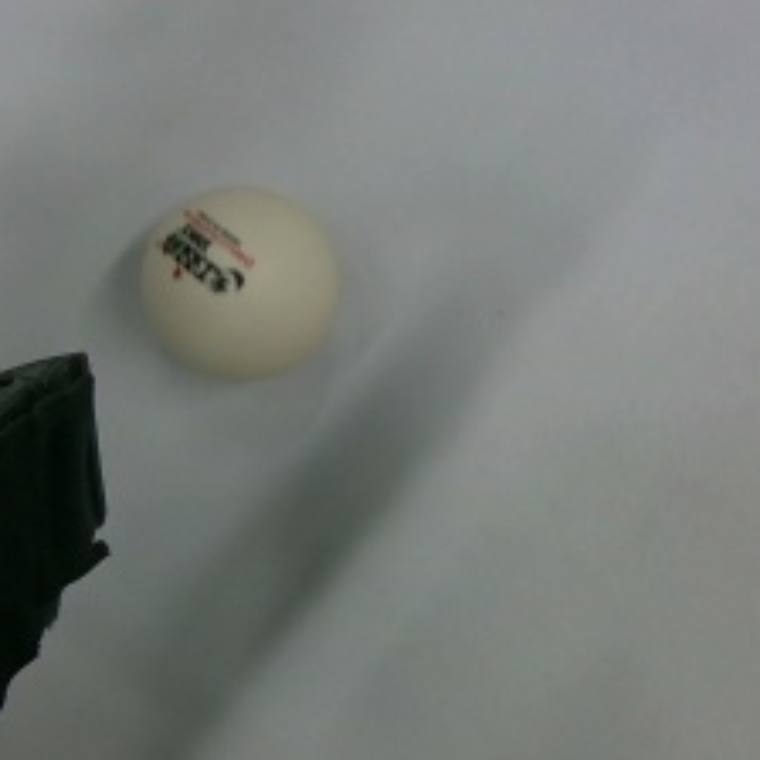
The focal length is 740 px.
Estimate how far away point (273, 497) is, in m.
0.171
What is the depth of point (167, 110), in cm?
17.4
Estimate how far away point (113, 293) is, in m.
0.170
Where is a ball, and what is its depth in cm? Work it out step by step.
Position in the image: (242, 266)
Endpoints: (144, 283), (337, 283)
Apparent size = 337 - 144 = 193 px
Real size: about 3.7 cm
Distance from the camera = focal length * real size / apparent size = 740 * 3.7 / 193 = 14.2 cm
